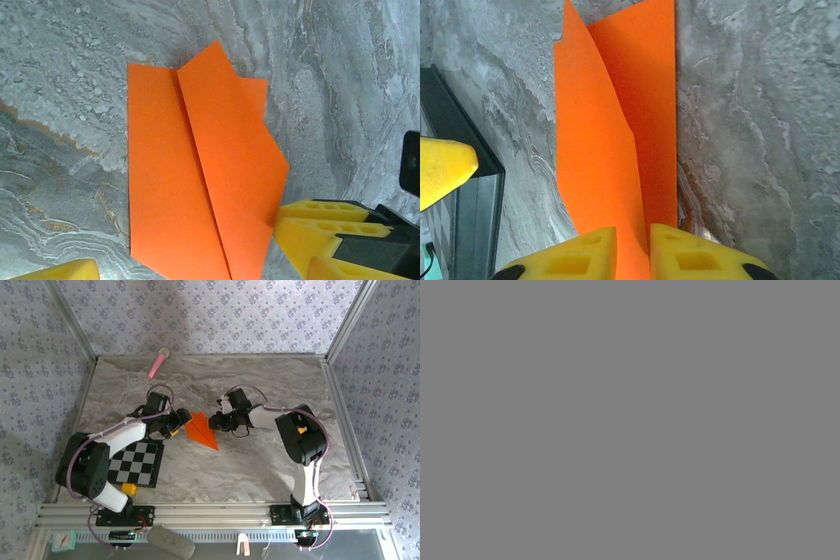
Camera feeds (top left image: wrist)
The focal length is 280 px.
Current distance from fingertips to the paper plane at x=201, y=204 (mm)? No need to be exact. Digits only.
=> 81
